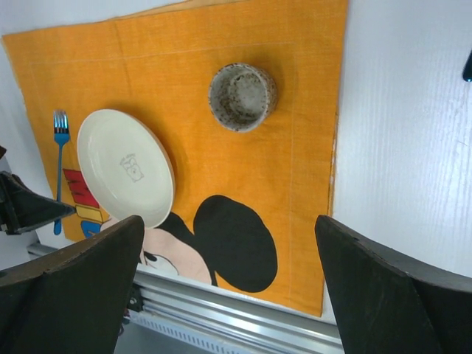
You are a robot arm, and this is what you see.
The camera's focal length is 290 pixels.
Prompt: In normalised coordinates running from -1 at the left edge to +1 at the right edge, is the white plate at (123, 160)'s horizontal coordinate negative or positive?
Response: Negative.

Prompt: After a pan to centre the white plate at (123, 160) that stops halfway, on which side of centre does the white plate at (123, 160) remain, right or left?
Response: Left.

